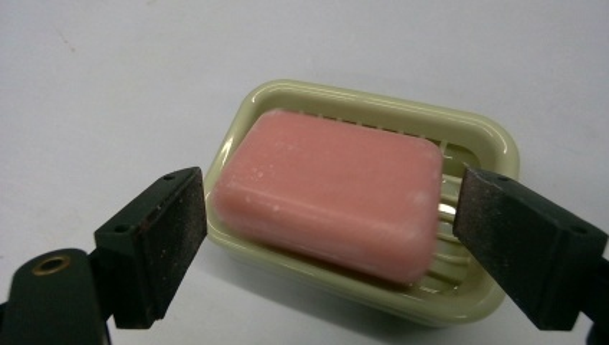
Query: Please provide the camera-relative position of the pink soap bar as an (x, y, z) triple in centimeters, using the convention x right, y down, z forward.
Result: 0.8, 0.7, 11.2
